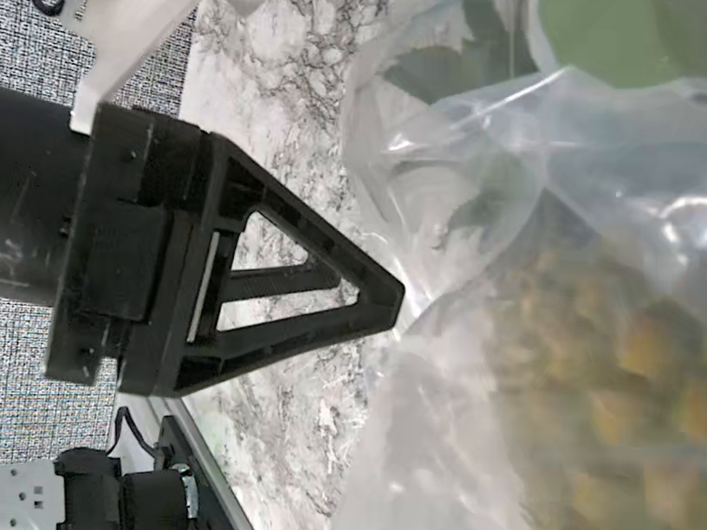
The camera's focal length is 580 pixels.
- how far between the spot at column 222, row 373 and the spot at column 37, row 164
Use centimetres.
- 7 cm.
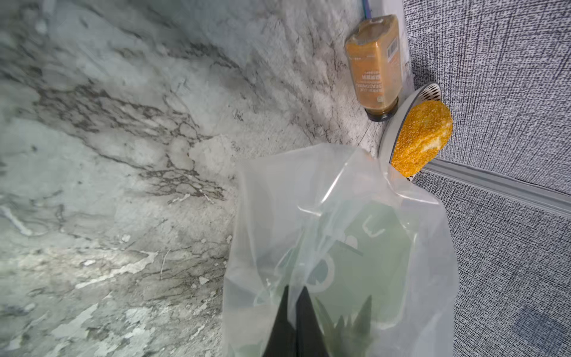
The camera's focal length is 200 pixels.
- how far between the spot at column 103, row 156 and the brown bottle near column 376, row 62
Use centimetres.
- 25 cm.
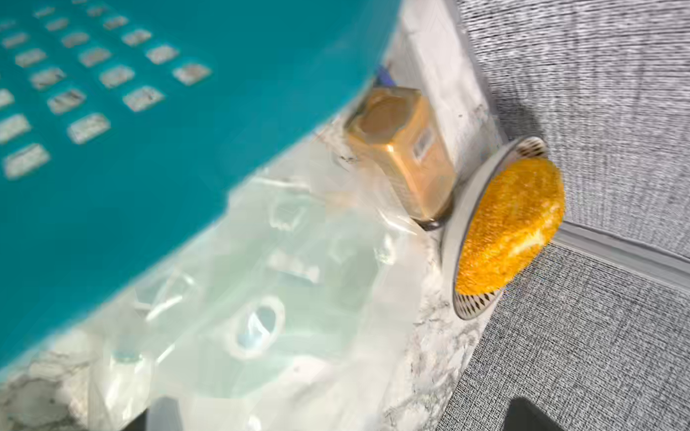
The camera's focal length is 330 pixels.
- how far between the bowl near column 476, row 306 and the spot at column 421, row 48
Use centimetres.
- 29 cm.
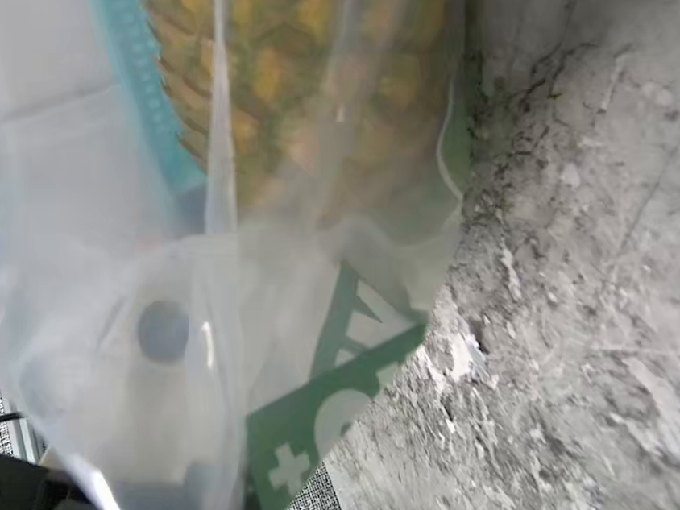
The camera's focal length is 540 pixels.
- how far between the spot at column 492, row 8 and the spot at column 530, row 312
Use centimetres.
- 10 cm.
